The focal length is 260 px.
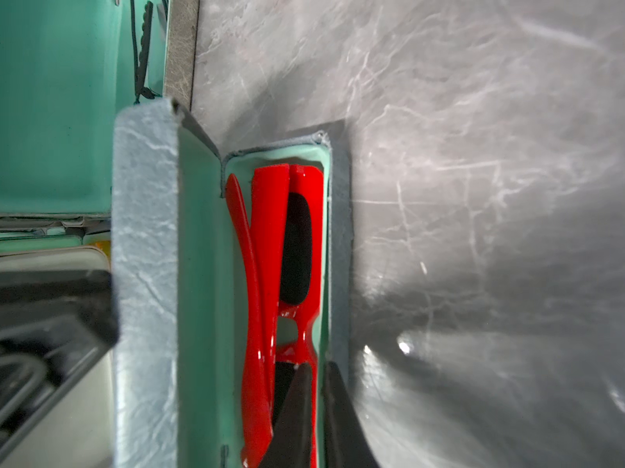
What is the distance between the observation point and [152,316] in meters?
0.07

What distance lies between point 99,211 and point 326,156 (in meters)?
0.19

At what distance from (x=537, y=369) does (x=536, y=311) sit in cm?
1.6

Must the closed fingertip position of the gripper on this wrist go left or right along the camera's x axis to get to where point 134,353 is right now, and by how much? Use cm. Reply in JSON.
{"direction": "left", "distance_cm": 4.6}

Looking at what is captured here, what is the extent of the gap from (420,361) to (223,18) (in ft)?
0.63

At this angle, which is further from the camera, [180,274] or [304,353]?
[304,353]

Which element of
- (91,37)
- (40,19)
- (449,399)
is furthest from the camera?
(91,37)

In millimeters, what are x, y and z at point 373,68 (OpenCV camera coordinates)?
(24, -62, 105)

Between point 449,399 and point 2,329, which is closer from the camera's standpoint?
point 2,329

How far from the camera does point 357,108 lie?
0.357 feet

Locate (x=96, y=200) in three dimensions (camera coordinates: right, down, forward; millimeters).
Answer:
(-160, -23, 188)

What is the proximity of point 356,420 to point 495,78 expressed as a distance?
10.4 centimetres

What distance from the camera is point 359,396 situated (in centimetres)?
11.4

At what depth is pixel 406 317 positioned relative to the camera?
102 millimetres

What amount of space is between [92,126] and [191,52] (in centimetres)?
9.0

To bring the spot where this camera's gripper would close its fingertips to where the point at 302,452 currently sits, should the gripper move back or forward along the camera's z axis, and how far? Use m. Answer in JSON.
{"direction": "back", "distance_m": 0.035}

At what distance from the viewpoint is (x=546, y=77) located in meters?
0.08

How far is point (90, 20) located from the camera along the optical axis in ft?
0.56

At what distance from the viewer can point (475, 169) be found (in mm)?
88

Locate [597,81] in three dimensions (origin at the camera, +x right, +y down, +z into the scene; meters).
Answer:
(0.077, -0.039, 0.072)

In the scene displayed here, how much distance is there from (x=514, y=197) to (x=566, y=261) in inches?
0.84

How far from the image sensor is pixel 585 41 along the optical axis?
7.3 cm

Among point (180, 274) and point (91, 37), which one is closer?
point (180, 274)

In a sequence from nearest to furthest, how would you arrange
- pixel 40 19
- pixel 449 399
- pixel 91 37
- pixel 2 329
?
pixel 2 329 → pixel 449 399 → pixel 40 19 → pixel 91 37

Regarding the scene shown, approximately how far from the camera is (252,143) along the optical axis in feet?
0.46

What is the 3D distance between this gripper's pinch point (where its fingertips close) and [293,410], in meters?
0.03

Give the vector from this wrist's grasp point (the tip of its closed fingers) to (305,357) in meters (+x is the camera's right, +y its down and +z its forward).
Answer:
(0.000, -0.002, 0.012)
